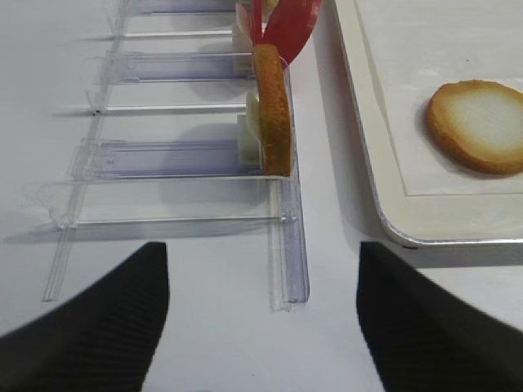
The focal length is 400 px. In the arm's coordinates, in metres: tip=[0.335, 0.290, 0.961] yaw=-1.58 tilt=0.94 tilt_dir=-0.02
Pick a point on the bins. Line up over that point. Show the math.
Bins: at (176, 159)
Where the gripper would land: (260, 356)
Gap right in the image: about -0.070 m
Gap up in the image: about 0.156 m
Image right, in the arm's axes = (cos(yaw), sin(yaw)) = (cos(-1.58), sin(-1.58)) = (-0.009, -1.000)
Image up, in the arm's axes = (-sin(yaw), cos(yaw)) = (1.000, -0.009)
Move = gap right * image right + gap up * image up = -0.070 * (-0.009, -1.000) + 0.156 * (1.000, -0.009) = (0.157, 0.069) m
Target = tip + move = (0.335, 0.290) + (0.157, 0.069) = (0.492, 0.359) m
Distance to move = sqrt(0.157^2 + 0.069^2) = 0.171 m
Lined up before the move (within 0.02 m)? 0.171 >= 0.02, so no
